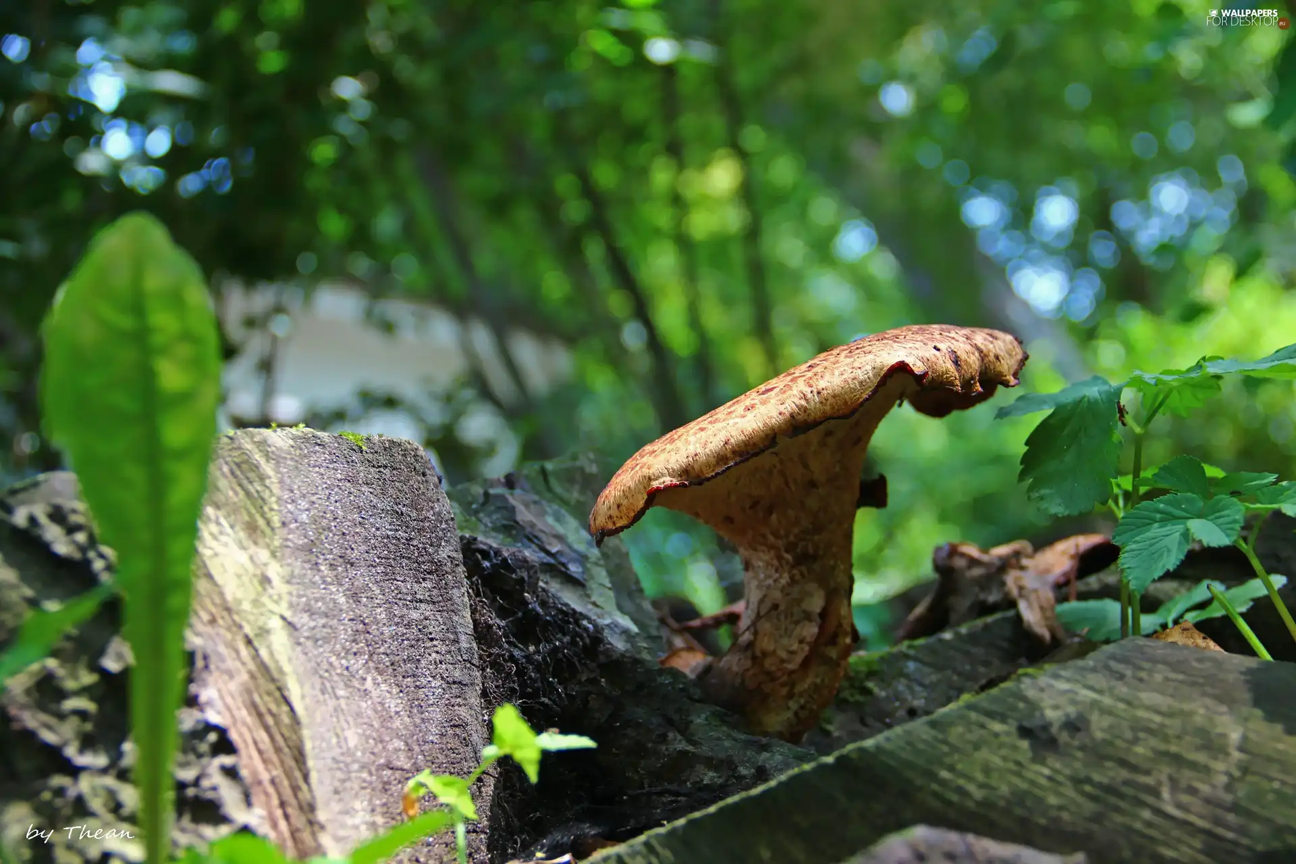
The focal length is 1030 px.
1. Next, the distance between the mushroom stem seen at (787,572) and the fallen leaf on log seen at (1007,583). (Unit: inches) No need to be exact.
It's about 4 inches.
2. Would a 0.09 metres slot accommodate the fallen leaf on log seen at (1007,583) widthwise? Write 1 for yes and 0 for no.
1
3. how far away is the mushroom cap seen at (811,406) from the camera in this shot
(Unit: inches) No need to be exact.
11 inches from the camera.
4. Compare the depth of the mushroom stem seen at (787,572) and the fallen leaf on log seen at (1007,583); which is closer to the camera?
The mushroom stem is in front.
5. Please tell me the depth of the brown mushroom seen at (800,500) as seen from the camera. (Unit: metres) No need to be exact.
Looks like 0.33 metres.
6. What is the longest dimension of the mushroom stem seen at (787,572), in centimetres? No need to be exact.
Around 10 centimetres, longest side.
